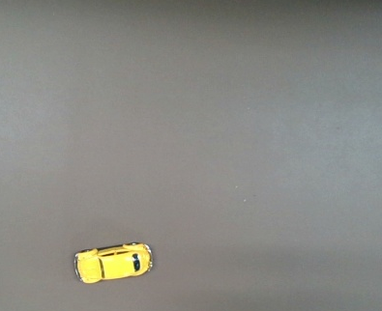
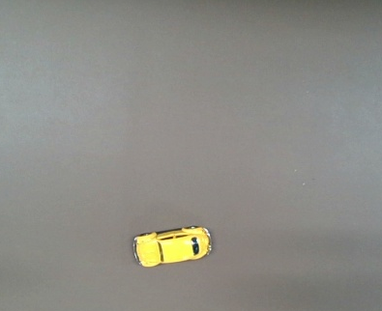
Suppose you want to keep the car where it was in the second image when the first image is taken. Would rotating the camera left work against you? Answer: no
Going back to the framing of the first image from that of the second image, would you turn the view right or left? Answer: right
